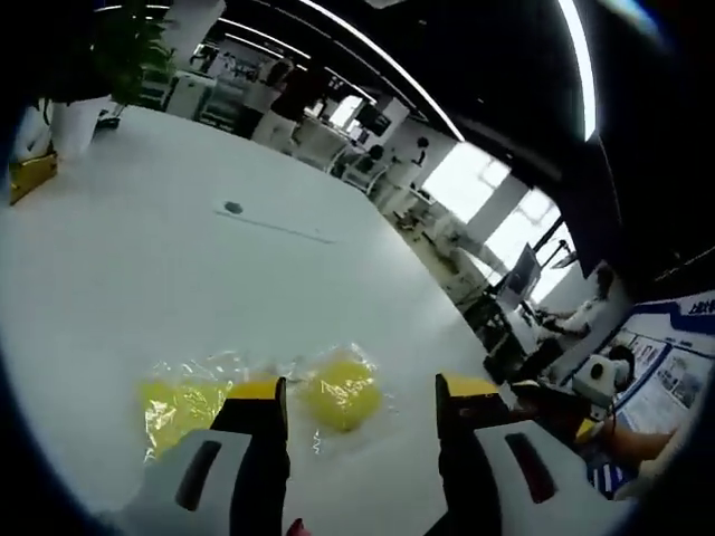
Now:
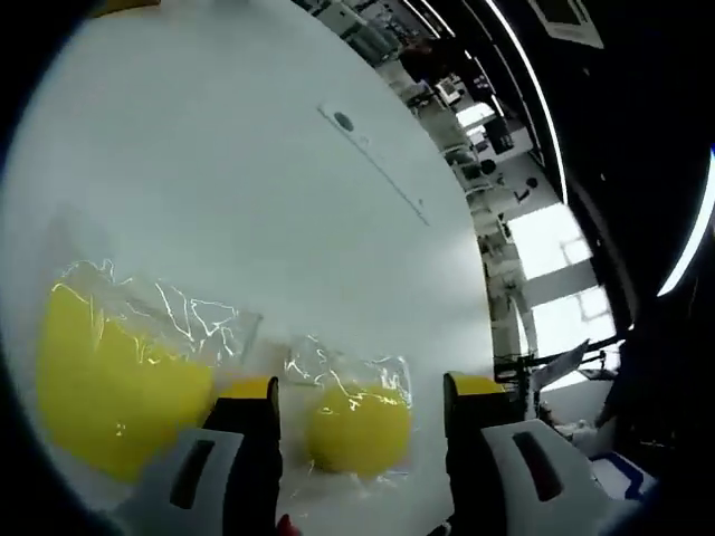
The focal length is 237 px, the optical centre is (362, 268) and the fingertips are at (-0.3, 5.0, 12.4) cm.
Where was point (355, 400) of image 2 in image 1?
[335, 385]
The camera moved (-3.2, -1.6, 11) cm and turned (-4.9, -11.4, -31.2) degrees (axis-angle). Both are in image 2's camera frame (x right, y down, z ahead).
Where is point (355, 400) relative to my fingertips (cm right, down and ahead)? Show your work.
Same point in image 1: (335, 385)
Lens distortion: too large to triangulate
Estimated depth ≈ 13.7 cm
Right of the camera ≈ -0.4 cm
Down from the camera ≈ 8.6 cm
Offset = (right, down, depth) - fingertips = (-0.4, 8.6, 13.7) - (-0.3, 5.0, 12.4) = (-0.1, 3.6, 1.3) cm
Between the fingers? no
